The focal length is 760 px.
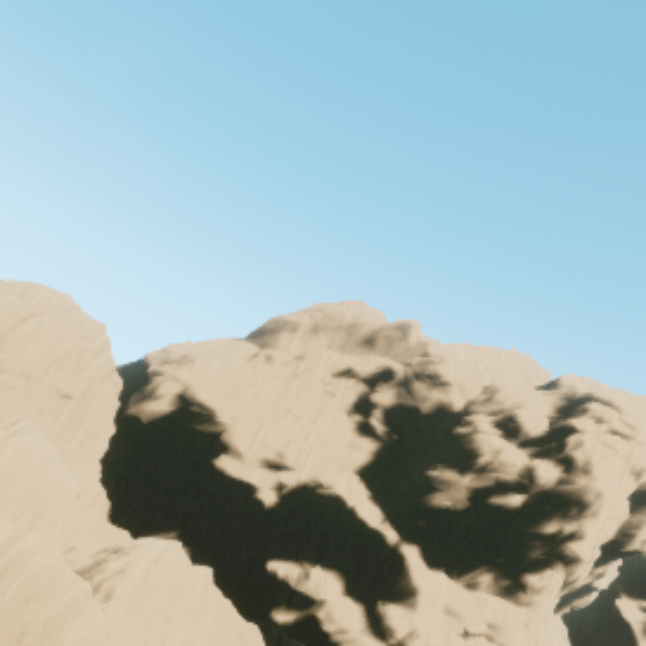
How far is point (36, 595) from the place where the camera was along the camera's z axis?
87.3 ft

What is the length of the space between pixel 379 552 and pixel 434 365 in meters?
17.6

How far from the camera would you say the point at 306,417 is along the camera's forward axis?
5842 cm

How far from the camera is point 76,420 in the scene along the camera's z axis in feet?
164

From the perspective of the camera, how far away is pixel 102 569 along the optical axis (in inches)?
1486

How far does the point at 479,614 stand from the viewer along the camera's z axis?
4814 centimetres

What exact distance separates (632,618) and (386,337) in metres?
31.3

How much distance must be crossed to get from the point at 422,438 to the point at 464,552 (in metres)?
10.6

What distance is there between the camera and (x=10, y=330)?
46.0m

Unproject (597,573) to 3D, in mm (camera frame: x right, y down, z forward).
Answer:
(20654, 19727, 60652)

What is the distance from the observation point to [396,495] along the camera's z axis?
5307 centimetres

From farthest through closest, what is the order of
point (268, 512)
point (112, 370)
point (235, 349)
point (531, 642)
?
point (235, 349)
point (112, 370)
point (268, 512)
point (531, 642)

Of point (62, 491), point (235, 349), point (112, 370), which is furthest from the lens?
point (235, 349)

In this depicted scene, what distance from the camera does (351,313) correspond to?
2743 inches

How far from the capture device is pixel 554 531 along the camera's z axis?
5133 cm

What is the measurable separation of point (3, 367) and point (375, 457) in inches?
1125

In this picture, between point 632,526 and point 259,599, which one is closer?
point 259,599

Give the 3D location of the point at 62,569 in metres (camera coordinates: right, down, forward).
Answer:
(-10.51, 9.98, 28.35)

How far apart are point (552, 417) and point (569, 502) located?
754 cm

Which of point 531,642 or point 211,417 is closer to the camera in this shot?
point 531,642

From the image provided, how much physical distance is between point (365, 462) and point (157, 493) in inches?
620

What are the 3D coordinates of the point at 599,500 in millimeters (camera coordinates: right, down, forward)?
(17446, 11861, 51545)
